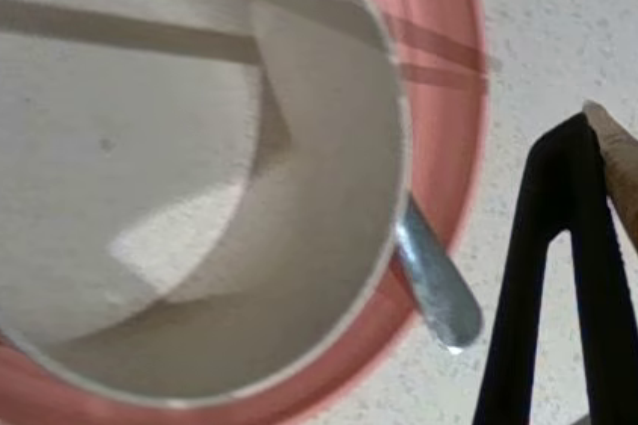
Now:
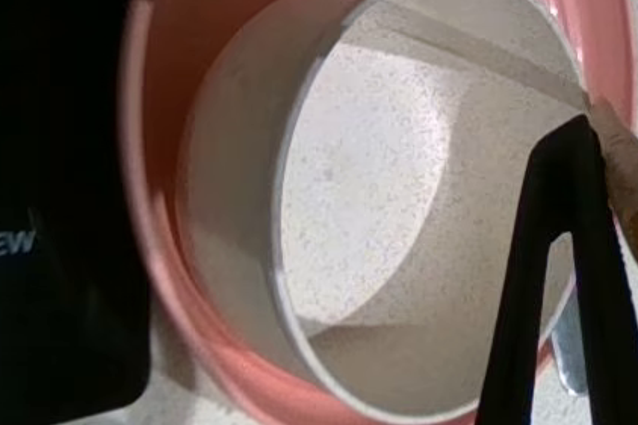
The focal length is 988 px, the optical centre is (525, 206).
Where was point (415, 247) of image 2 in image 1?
[232, 217]
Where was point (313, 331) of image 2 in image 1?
[115, 328]
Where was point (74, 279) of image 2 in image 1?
out of view
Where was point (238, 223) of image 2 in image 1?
out of view
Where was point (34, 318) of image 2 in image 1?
out of view
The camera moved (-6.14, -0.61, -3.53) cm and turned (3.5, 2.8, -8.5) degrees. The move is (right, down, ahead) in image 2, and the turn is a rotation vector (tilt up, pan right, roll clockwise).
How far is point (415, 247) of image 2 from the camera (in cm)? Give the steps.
In image 1: (232, 217)
Lens distortion: small
Without the rotation = (232, 217) rotated by (-3.5, -2.8, 8.5) degrees = (176, 230)
Disparity in x = 176 - 415 = -239 px
Pixels from centre = 176 - 525 = -349 px
Depth = (focal length * move right - pixels from centre * move ahead) / disparity = (988 * (-6.14) - (-349) * (-3.53)) / (-239) = (-6066.32 - 1231.97) / (-239) = -7298.29 / (-239) = 30.5 cm
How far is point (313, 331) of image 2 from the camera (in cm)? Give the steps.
In image 1: (115, 328)
Lens distortion: small
Without the rotation = (115, 328) rotated by (-3.5, -2.8, 8.5) degrees = (35, 325)
Disparity in x = 35 - 313 = -278 px
Pixels from centre = 35 - 525 = -490 px
Depth = (focal length * move right - pixels from centre * move ahead) / disparity = (988 * (-6.14) - (-490) * (-3.53)) / (-278) = (-6066.32 - 1729.7) / (-278) = -7796.02 / (-278) = 28.0 cm
